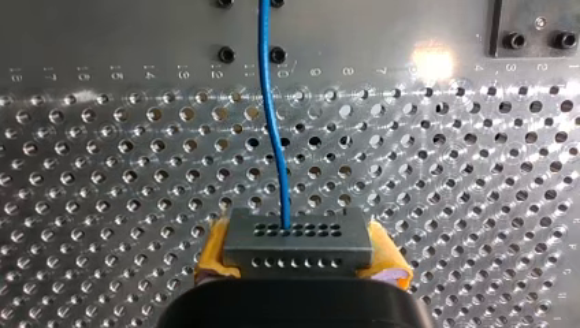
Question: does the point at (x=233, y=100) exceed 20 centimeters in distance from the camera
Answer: yes

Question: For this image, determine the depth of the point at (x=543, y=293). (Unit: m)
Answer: 0.304 meters, roughly.

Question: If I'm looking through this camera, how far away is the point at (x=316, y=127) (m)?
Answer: 0.262 meters.

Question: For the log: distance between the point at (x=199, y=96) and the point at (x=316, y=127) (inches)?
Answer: Around 3.0 inches, point to point.

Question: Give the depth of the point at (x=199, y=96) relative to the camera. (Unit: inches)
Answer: That's 10.0 inches.

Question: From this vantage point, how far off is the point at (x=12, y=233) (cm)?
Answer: It's about 27.7 centimeters away.

